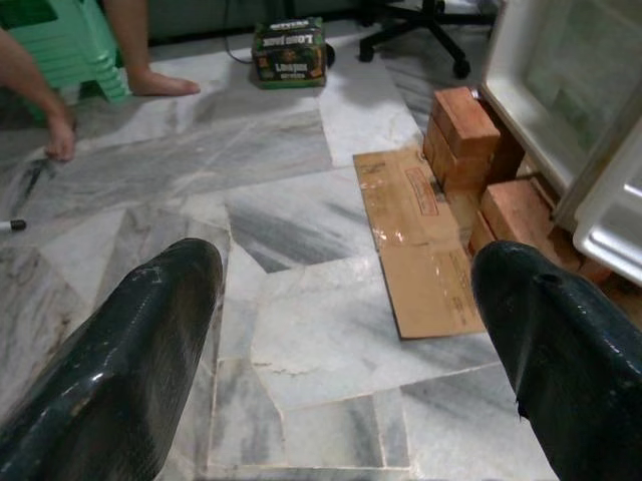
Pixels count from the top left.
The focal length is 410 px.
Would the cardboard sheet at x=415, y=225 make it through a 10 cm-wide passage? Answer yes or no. no
